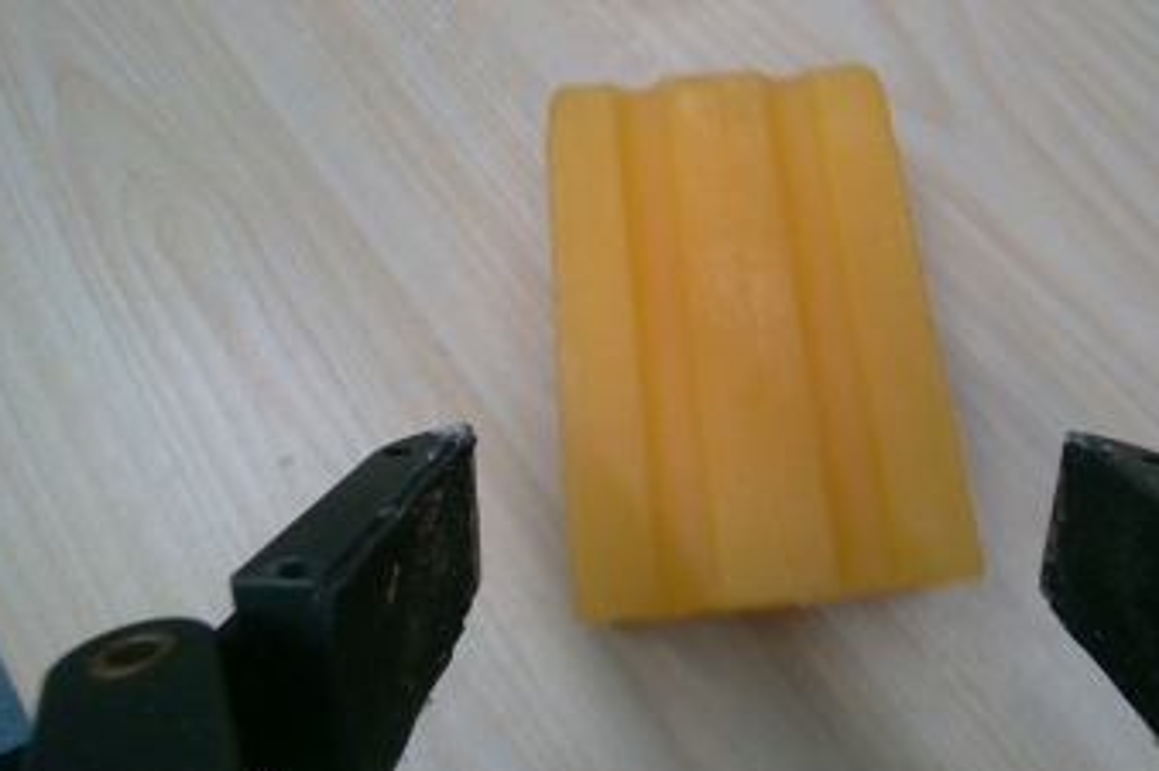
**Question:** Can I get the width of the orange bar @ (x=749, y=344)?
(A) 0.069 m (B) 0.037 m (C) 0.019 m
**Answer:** (A) 0.069 m

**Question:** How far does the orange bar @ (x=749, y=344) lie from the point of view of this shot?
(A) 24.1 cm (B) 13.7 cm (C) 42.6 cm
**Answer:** (B) 13.7 cm

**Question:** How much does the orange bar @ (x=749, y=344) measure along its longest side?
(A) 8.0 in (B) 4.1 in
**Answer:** (B) 4.1 in

